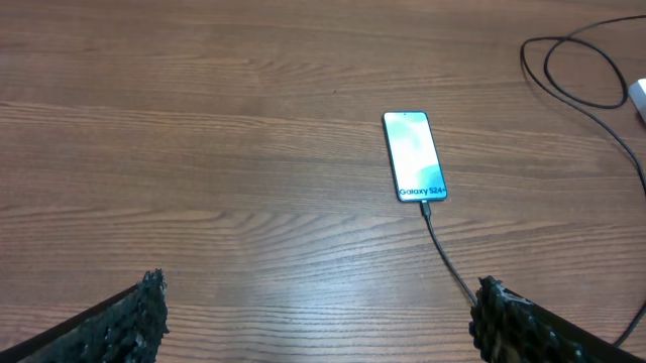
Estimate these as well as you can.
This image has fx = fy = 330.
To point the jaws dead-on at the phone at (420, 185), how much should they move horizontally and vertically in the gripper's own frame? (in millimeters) Right: 143mm, then down: 146mm.
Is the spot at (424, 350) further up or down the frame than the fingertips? Down.
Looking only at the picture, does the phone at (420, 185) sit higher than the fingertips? Yes.
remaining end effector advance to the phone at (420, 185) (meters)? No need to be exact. Roughly 0.37m.
